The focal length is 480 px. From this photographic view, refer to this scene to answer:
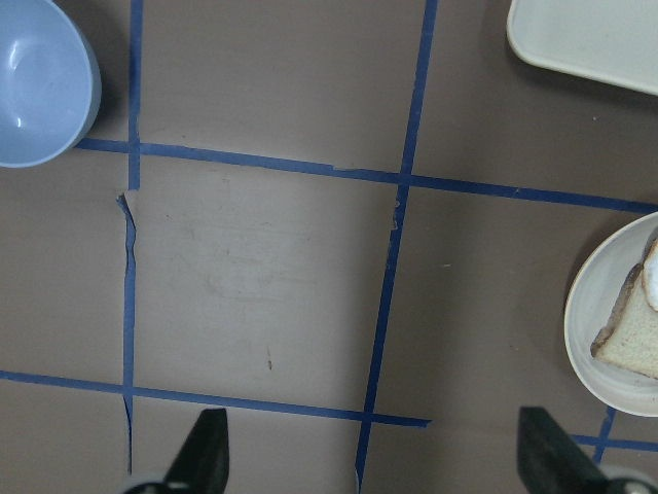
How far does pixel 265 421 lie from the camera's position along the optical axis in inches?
18.98

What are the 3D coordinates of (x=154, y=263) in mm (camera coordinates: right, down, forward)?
(-165, 14, 444)

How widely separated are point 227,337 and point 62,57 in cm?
28.1

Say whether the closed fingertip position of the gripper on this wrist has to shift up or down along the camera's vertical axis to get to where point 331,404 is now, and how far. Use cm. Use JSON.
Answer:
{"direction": "down", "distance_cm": 9.9}

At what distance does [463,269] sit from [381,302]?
0.267 feet

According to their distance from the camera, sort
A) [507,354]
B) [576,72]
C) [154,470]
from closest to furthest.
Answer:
[576,72]
[507,354]
[154,470]

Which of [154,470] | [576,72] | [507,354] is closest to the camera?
[576,72]

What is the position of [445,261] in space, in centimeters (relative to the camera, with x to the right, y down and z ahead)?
(10.6, 1.2, 44.2)

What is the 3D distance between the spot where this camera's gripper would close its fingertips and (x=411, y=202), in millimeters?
293

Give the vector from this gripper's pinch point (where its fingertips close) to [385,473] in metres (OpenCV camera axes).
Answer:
(0.043, 0.176, 0.335)

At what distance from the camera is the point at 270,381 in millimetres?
472

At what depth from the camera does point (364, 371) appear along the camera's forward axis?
0.468 metres

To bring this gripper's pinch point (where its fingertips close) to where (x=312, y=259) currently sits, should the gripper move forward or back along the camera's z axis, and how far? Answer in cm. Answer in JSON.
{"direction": "forward", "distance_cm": 28.2}

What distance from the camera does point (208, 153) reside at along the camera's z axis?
16.56 inches

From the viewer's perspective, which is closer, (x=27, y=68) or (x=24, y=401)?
(x=27, y=68)

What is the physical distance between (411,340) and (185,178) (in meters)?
0.259

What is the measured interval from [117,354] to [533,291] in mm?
404

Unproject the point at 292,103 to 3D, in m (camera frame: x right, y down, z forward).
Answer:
(-0.034, -0.125, 0.410)

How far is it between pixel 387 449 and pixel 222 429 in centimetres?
39.1

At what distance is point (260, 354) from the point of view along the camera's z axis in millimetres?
465

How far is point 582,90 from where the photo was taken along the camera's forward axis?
1.331 ft

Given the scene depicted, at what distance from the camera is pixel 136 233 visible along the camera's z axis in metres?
0.438

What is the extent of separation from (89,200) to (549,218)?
416mm

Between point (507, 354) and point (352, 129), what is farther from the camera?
point (507, 354)

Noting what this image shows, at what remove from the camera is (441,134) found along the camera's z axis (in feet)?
1.362

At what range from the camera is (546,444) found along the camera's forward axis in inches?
4.92
